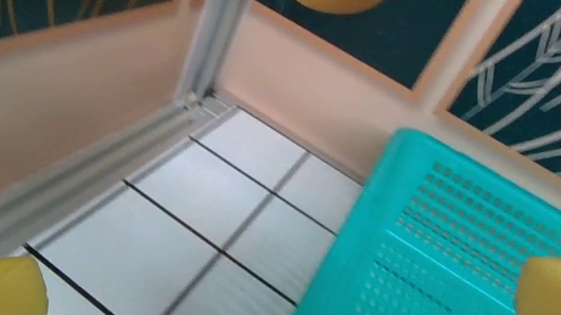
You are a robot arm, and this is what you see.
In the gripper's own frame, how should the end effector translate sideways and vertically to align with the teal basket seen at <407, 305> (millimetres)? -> 112 millimetres right, 268 millimetres down
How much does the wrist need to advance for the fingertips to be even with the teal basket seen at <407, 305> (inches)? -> 8.9 inches
